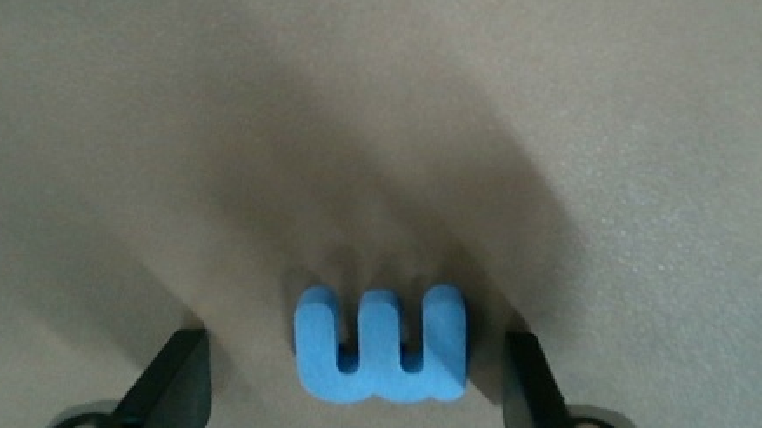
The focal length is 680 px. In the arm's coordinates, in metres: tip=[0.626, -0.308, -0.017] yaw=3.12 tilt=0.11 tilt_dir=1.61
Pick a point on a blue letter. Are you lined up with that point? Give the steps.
Blue letter: at (378, 345)
Where the gripper would land: (354, 384)
Gap right in the picture ≈ 0.007 m
Gap up in the picture ≈ 0.020 m
Picture right, in the arm's axes = (cos(yaw), sin(yaw)) = (cos(3.12), sin(3.12)) = (-1.000, 0.022)
Picture up, in the arm's axes = (-sin(yaw), cos(yaw)) = (-0.022, -1.000)
Move = gap right × picture right + gap up × picture up = 0.007 × (-1.000, 0.022) + 0.020 × (-0.022, -1.000) = (-0.007, -0.020) m
New position = tip + move = (0.626, -0.308) + (-0.007, -0.020) = (0.619, -0.328) m
Distance to move = √((-0.007)² + (-0.020)²) = 0.021 m
Lined up (within 0.02 m)? 0.021 ≥ 0.02, so no
